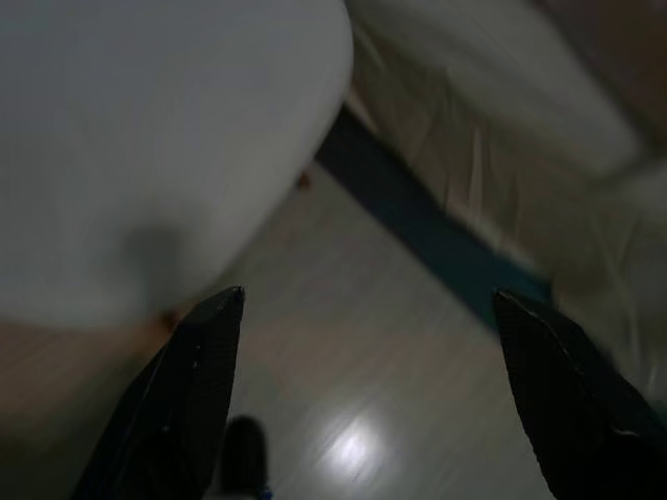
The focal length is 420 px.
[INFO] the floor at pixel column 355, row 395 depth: 681 millimeters
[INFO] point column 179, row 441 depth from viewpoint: 67 millimeters
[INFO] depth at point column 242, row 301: 114 millimeters
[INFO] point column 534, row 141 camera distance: 369 millimeters
